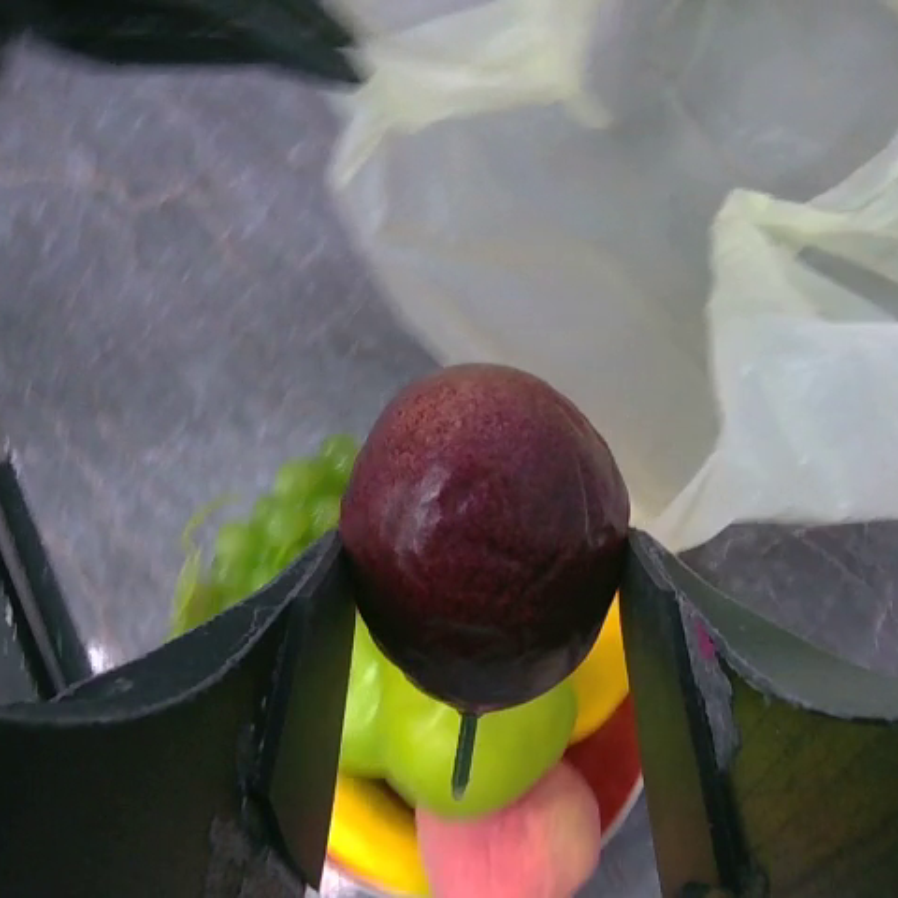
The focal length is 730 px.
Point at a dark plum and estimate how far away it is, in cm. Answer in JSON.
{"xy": [485, 509], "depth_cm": 12.2}
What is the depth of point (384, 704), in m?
0.261
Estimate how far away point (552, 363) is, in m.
0.389
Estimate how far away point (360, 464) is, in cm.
13.6
